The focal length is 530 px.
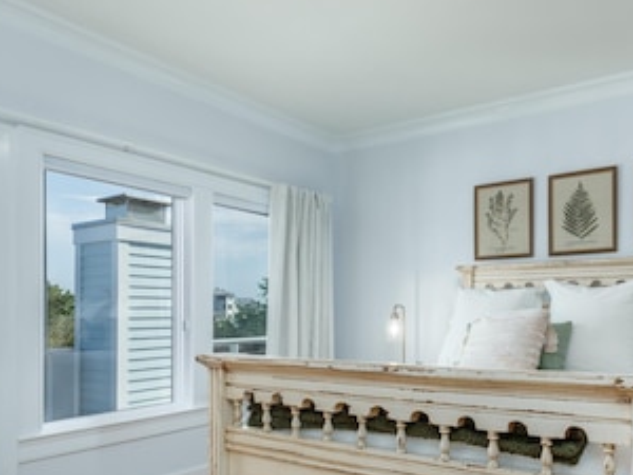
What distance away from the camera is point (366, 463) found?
4.80 feet

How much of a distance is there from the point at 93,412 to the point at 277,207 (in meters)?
1.63

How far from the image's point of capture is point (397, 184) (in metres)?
3.98

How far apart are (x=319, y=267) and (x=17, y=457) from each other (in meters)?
2.07

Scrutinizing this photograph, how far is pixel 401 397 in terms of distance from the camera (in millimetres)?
1409

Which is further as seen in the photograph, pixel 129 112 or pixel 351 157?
pixel 351 157

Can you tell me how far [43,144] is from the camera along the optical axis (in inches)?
116

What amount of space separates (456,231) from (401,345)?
0.90 m

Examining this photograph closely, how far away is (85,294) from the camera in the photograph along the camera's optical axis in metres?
3.15

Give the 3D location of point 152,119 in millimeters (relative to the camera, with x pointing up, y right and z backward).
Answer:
(626, -839, -3342)

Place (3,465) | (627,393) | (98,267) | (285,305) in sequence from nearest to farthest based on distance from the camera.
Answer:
1. (627,393)
2. (3,465)
3. (98,267)
4. (285,305)

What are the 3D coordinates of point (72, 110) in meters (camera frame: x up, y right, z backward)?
(0.59, -1.12, -3.04)

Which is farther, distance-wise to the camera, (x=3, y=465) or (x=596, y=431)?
(x=3, y=465)

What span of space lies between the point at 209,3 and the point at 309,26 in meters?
0.44

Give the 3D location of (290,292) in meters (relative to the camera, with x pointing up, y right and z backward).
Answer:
(-0.40, -0.14, -3.80)

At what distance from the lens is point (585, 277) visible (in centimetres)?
282

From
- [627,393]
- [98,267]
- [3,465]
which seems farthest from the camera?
[98,267]

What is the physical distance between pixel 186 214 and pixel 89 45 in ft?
3.18

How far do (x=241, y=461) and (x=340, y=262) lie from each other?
258 cm

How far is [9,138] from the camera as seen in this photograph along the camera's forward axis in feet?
9.32

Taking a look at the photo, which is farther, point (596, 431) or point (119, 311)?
point (119, 311)

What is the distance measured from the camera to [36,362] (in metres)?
2.84

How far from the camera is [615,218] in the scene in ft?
9.24
